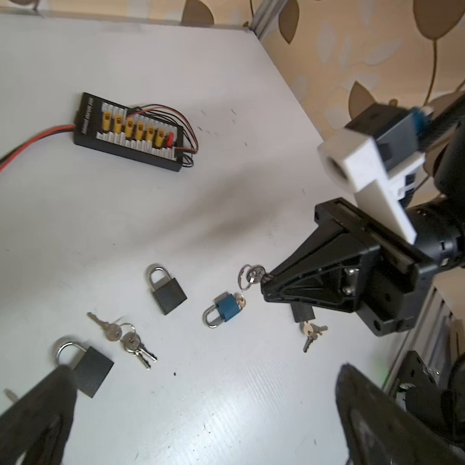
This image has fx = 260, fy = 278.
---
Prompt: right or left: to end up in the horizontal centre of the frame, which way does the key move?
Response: Right

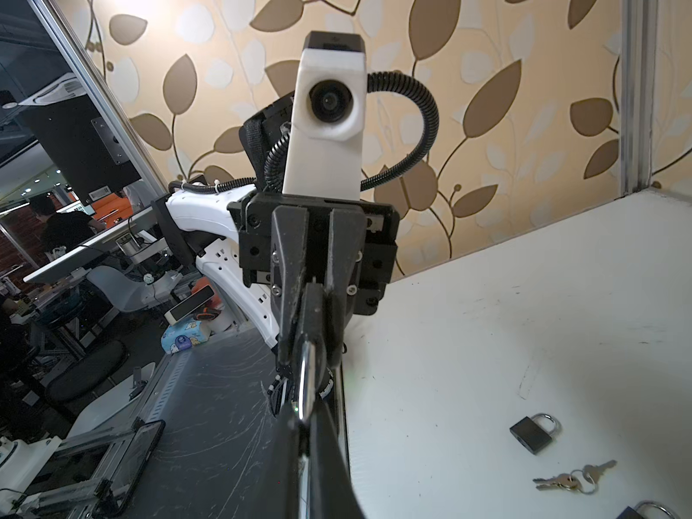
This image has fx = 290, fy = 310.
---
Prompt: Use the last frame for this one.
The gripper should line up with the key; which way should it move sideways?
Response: Right

